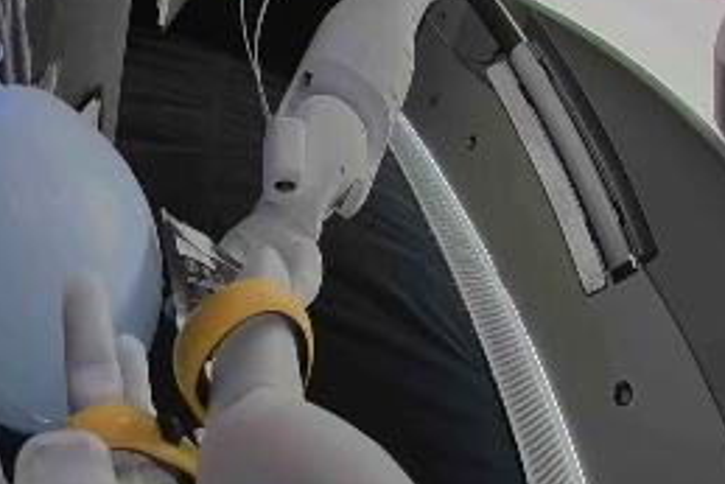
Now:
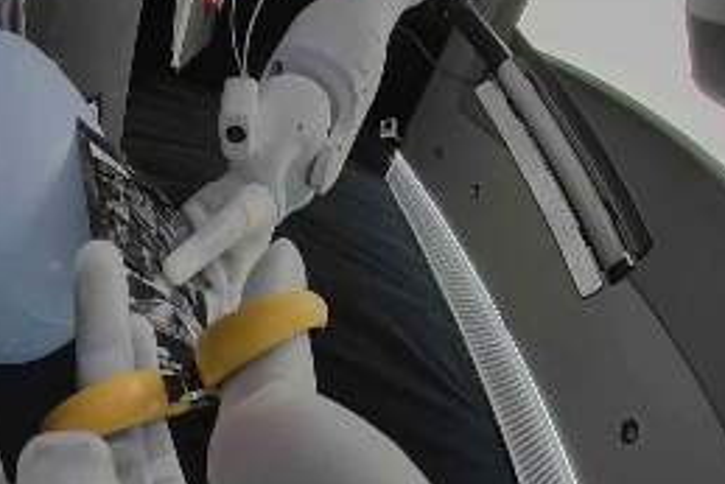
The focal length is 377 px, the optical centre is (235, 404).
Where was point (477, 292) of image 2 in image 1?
[474, 247]
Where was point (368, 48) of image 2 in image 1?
[400, 68]
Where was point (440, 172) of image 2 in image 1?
[436, 121]
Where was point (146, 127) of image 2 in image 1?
[134, 87]
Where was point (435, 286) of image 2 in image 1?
[431, 240]
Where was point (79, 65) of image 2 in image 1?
[76, 56]
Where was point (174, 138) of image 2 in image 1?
[164, 97]
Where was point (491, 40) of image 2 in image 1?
[503, 19]
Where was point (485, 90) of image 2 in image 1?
[496, 71]
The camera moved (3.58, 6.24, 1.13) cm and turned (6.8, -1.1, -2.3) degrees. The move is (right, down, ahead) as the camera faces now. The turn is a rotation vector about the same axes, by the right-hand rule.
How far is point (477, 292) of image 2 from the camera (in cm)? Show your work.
In image 1: (474, 247)
Lens distortion: too large to triangulate
Depth: about 168.0 cm
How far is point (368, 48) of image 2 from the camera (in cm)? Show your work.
In image 1: (400, 68)
Lens distortion: too large to triangulate
Depth: about 27.4 cm
